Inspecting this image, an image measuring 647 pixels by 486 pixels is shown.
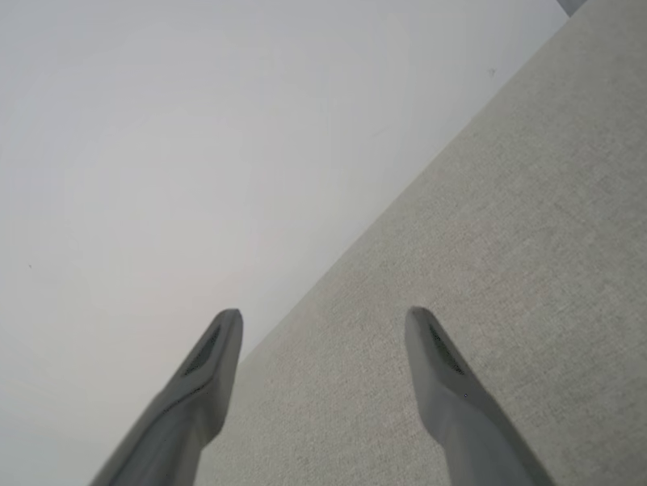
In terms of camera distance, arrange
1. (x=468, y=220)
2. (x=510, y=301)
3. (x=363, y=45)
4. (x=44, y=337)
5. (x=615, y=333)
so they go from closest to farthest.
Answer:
(x=615, y=333), (x=510, y=301), (x=468, y=220), (x=363, y=45), (x=44, y=337)

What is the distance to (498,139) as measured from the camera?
332 mm

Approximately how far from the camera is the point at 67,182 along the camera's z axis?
56.7 centimetres

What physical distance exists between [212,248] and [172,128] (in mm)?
192

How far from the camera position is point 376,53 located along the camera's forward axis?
524 mm

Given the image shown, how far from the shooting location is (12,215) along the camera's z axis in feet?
1.904

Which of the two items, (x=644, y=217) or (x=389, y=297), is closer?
(x=644, y=217)

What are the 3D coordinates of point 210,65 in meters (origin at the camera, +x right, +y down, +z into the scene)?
(-0.147, -0.230, 0.516)

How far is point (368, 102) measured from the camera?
21.74 inches

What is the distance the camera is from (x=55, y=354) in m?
0.700

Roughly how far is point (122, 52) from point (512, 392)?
562 mm

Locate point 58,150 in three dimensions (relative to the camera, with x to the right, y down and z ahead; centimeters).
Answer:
(-37.3, -13.0, 54.7)

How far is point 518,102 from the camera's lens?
0.344 metres

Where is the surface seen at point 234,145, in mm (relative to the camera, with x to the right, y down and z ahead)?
(-127, -137, 565)

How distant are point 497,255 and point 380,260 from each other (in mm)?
131

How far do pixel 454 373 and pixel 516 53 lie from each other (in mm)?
579

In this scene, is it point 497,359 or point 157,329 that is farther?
point 157,329

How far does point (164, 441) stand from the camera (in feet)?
0.222

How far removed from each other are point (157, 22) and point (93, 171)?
0.225 m

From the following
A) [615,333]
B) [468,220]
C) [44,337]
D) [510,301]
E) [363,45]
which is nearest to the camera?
[615,333]

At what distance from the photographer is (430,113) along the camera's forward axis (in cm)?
56.5

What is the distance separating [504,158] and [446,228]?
6.8 cm

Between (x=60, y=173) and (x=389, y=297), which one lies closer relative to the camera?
(x=389, y=297)
